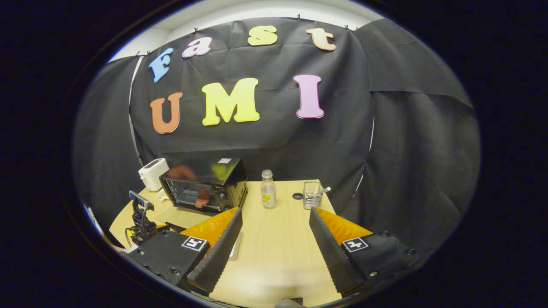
Operator: the camera and the spot at (207, 99) more than 52 cm apart?
Robot: Yes
Operator: is the table at (274, 248) further away than 70 cm from cam
Robot: No
Operator: Where along the depth axis is the spot at (319, 133), counting from the camera, in centimetres? Digits only.
Robot: 74.6
Operator: camera to the spot at (267, 215) longer than camera to the spot at (193, 69)?
Robot: No
Operator: Is the separation between the spot at (288, 139) and the camera under 44 cm?
Robot: No
